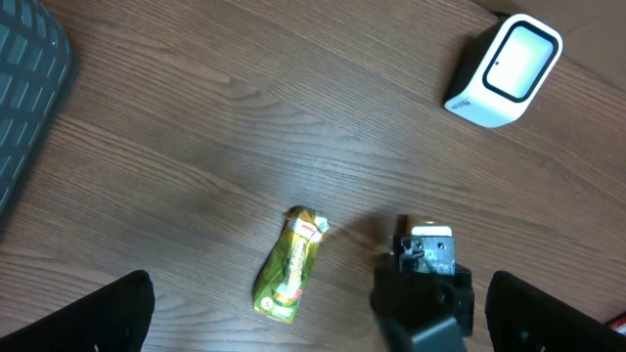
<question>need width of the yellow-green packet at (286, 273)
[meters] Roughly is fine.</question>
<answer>Maybe 0.06 m.</answer>
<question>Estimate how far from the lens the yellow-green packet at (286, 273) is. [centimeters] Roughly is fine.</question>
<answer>The depth is 38 cm.</answer>
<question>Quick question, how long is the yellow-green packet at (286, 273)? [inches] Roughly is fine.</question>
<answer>Probably 5 in.</answer>
